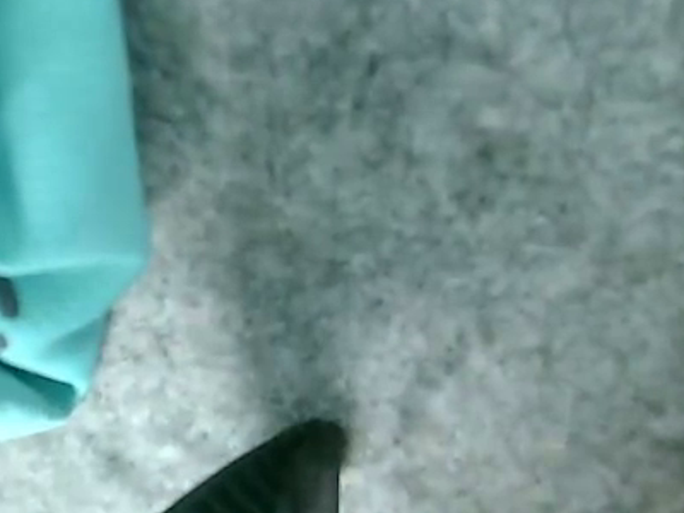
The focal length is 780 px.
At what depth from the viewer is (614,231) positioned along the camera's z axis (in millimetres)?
102

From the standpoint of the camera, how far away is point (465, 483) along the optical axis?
126 mm

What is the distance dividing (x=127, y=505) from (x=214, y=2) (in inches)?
3.24

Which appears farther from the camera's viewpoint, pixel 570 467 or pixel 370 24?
pixel 570 467

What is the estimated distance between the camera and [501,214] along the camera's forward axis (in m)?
0.101

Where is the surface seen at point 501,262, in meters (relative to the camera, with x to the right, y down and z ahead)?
(0.022, 0.001, 0.104)

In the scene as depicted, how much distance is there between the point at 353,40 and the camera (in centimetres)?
9.0

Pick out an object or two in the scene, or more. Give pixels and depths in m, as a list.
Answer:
- table (518, 149): 0.096 m

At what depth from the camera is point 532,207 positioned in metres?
0.100

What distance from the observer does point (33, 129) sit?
73 mm

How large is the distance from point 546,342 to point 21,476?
0.084 m

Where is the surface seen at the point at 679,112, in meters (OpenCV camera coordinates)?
(0.040, -0.017, 0.093)

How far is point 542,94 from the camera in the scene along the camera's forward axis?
9.2 cm

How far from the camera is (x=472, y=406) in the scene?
0.385 ft

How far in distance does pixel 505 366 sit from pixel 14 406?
2.62 inches
